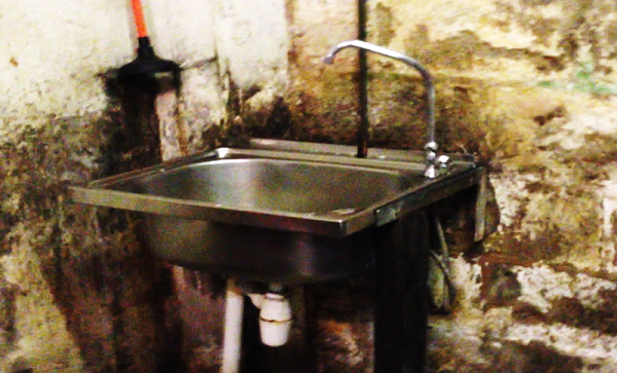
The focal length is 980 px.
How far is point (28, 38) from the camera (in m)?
1.858
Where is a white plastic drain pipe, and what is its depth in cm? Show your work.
Position in the image: (275, 320)
Edges: (274, 346), (276, 293)
Span in the image = sqrt((276 - 274)^2 + (346 - 293)^2) = 53 px
Physical span: about 10.4 cm
Distance from the camera = focal length * physical span / span in the image = 980 * 10.4 / 53 = 192.3 cm
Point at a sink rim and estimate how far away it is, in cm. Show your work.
Position in the image: (268, 216)
Edges: (71, 197), (475, 182)
Span in the image = sqrt((475 - 71)^2 + (197 - 182)^2) = 404 px
Physical span: about 66.0 cm
Distance from the camera = focal length * physical span / span in the image = 980 * 66.0 / 404 = 160.1 cm
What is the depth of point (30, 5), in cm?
185.5
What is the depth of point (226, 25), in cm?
209.9
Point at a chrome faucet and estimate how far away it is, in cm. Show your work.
Position in the image: (430, 94)
Edges: (361, 40), (446, 161)
Span in the image = sqrt((446 - 361)^2 + (161 - 40)^2) = 148 px
Physical span: about 27.1 cm
Distance from the camera = focal length * physical span / span in the image = 980 * 27.1 / 148 = 179.4 cm
